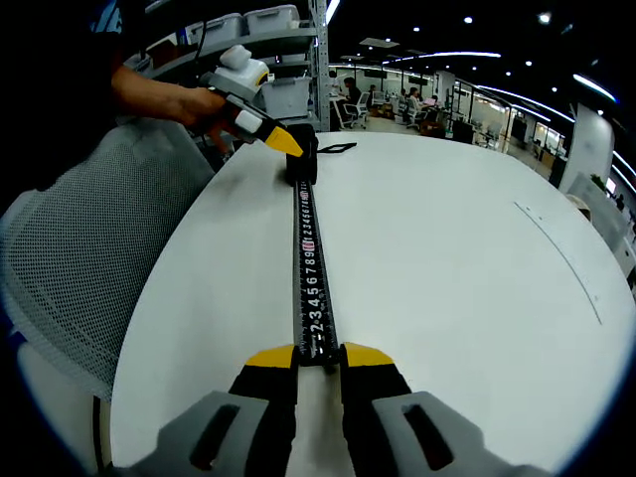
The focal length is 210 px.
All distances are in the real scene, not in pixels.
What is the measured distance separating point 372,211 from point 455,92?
245.74 inches

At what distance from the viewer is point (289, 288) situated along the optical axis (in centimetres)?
16.5

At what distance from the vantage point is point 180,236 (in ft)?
0.735

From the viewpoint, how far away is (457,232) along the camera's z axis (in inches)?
8.36

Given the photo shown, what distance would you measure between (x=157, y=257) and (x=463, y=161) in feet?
2.226

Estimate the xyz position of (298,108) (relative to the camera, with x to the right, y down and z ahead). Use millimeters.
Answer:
(-137, -808, 1045)

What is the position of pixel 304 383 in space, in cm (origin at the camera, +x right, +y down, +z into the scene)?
(-1.1, 8.4, 10.9)

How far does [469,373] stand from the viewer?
0.099 metres

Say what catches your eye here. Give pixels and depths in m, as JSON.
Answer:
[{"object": "blade", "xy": [310, 269], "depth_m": 0.165}]

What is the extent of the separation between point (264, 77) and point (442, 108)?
532.5 cm

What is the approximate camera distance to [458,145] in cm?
56.7

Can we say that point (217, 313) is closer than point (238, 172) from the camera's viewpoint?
Yes

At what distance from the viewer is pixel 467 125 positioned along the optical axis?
3.388m

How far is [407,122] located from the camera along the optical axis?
14.045 ft

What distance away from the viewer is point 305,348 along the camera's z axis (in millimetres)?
112

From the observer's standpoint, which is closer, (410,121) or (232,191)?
(232,191)

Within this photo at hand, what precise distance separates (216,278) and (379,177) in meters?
0.276

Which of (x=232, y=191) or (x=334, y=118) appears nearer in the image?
(x=232, y=191)
